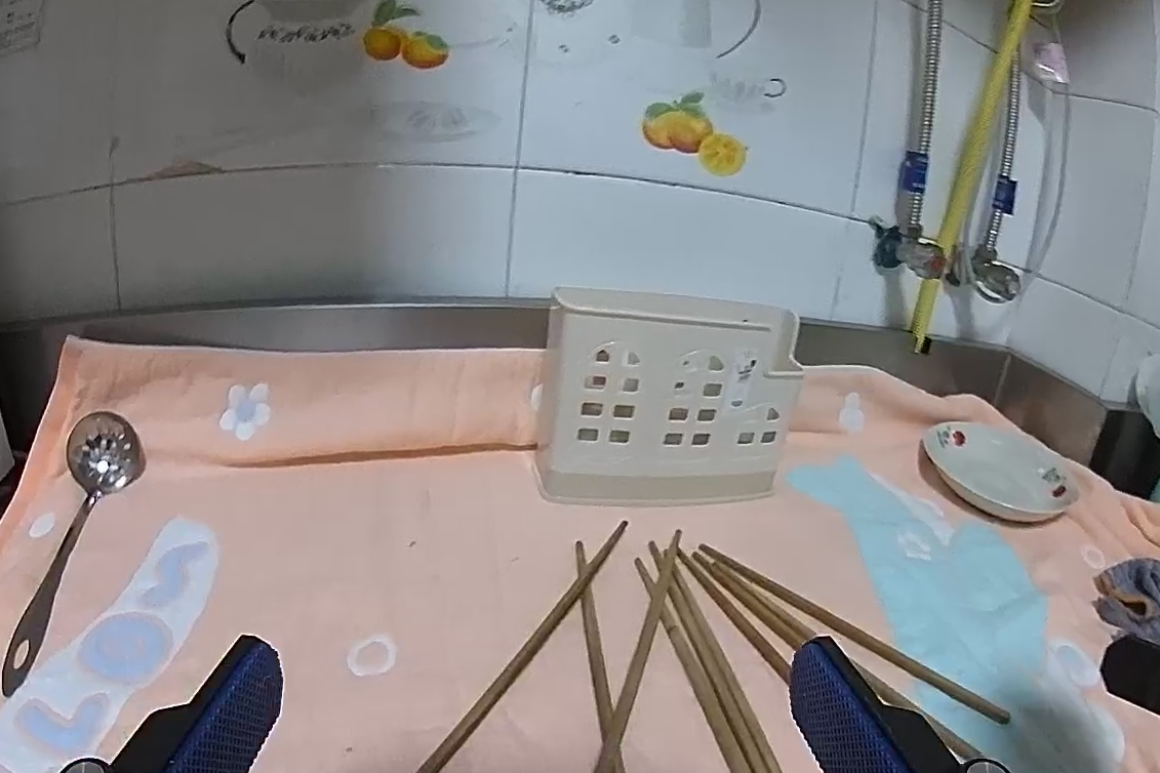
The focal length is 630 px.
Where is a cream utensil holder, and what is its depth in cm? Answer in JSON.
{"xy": [669, 403], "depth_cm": 42.5}
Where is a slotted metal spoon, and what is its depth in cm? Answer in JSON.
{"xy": [74, 521], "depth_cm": 36.2}
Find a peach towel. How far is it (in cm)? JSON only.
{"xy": [428, 582], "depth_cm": 36.0}
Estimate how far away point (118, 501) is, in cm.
39.2
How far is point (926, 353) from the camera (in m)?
0.594
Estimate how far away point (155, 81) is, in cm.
35.1
